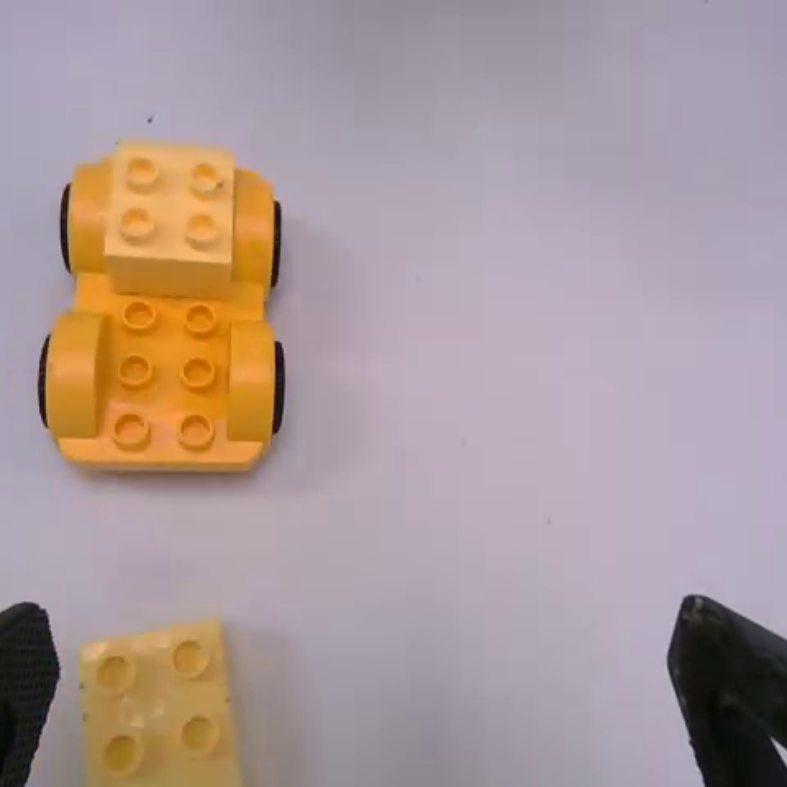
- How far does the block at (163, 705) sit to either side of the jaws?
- Left by 44 millimetres
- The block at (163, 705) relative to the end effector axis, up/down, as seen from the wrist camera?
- Down by 50 millimetres
